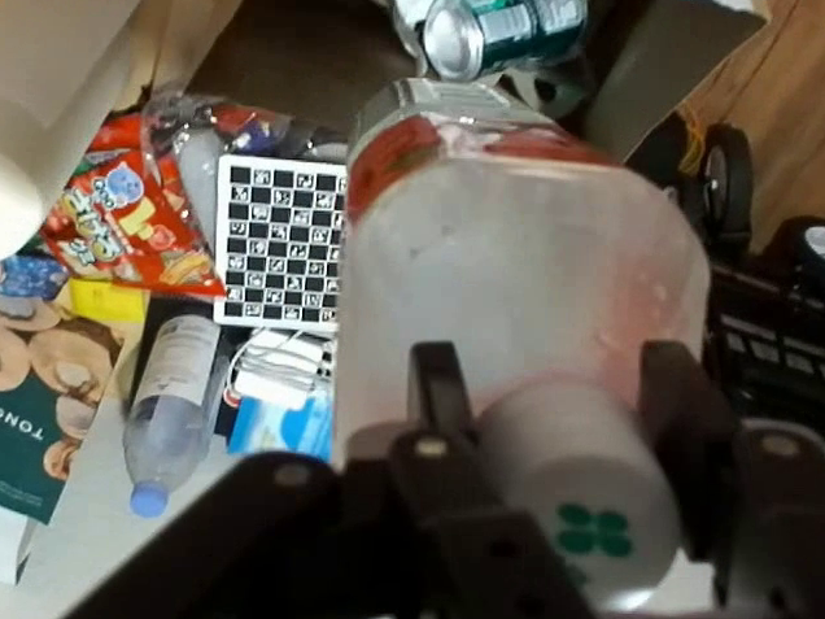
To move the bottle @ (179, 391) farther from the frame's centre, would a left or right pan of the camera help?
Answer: Right.
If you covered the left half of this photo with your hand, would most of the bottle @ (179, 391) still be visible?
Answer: No.
